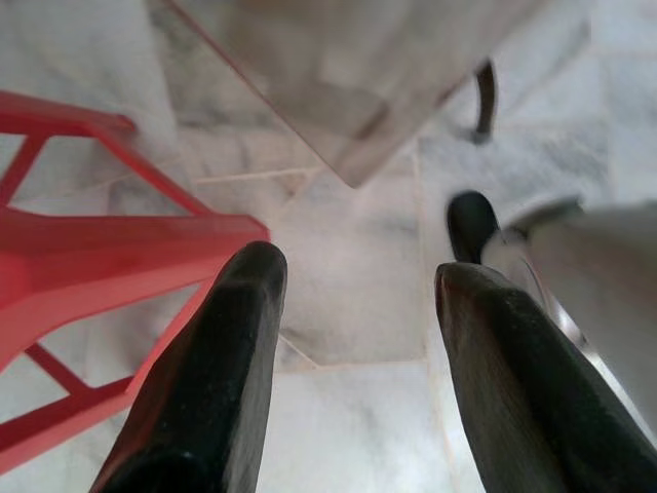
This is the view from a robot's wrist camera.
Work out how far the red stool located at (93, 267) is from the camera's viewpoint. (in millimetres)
333 mm or so.
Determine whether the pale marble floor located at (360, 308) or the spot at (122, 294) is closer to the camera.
The spot at (122, 294) is nearer the lens.
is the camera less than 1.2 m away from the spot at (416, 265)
Yep
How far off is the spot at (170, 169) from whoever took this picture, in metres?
0.678 m from the camera.
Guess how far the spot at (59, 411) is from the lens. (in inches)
I'd say 19.1 in.
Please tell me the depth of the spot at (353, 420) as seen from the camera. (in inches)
It's about 26.4 in away.
